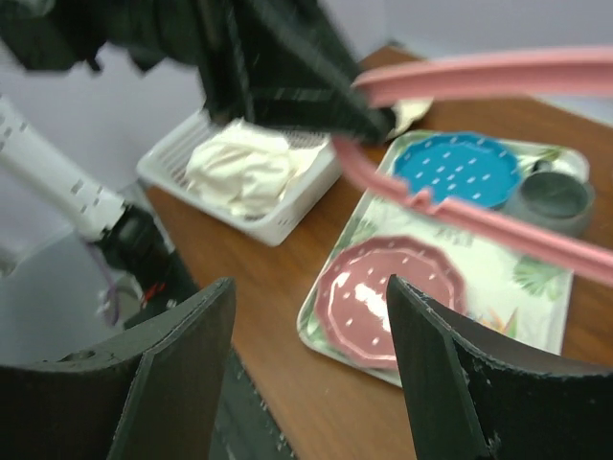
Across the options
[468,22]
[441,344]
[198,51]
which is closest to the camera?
[441,344]

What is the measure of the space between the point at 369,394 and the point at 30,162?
0.494 m

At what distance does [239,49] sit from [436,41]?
33.19 inches

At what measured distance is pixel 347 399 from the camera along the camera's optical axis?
0.454 metres

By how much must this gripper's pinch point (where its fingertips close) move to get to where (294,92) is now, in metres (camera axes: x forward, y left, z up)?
(0.054, 0.009, 0.095)

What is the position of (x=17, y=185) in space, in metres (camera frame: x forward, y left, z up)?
(0.703, 0.560, 0.095)

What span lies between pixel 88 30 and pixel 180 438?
0.894 feet

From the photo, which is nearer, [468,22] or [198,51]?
[198,51]

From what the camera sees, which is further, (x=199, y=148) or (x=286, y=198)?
(x=199, y=148)

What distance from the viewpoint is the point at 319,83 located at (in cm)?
19.4

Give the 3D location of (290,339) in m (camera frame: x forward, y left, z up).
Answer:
(0.520, 0.032, -0.143)

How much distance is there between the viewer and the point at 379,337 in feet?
1.564

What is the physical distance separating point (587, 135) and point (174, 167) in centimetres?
74.2

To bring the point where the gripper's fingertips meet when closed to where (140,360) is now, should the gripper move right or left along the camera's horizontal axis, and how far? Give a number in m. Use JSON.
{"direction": "left", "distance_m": 0.030}

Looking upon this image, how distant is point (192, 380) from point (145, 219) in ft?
1.704

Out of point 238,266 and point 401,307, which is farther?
point 238,266

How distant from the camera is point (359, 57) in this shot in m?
0.990

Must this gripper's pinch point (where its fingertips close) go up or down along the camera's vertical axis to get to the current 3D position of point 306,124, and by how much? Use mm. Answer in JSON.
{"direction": "up", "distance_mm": 82}

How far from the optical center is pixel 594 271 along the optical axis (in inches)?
7.66

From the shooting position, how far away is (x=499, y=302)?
0.476 m

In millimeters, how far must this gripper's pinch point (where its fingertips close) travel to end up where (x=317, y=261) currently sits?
443

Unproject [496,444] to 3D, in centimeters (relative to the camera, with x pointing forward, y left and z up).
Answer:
(6.5, -3.2, -3.6)

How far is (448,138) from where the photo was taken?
659 millimetres

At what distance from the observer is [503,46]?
0.749 meters

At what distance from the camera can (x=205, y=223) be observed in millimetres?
705

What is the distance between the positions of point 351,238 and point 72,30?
1.429 feet

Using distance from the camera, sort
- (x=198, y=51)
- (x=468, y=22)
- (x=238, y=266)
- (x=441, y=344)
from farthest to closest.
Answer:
(x=468, y=22) → (x=238, y=266) → (x=198, y=51) → (x=441, y=344)
